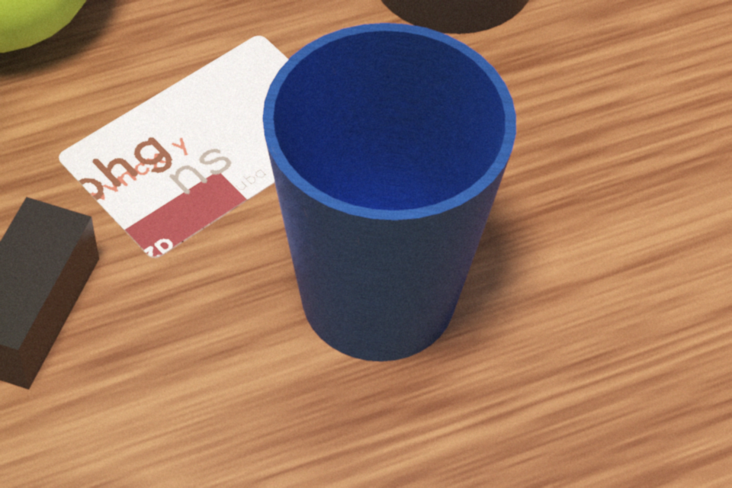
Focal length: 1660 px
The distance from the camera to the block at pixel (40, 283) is 19.4 inches.
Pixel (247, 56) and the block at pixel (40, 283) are 4.9 inches apart.
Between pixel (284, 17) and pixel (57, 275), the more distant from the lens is pixel (284, 17).
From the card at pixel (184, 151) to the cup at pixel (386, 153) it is 3.2 inches.
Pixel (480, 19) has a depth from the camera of 22.9 inches.
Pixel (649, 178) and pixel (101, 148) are 7.1 inches apart.
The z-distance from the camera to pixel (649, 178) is 21.7 inches.
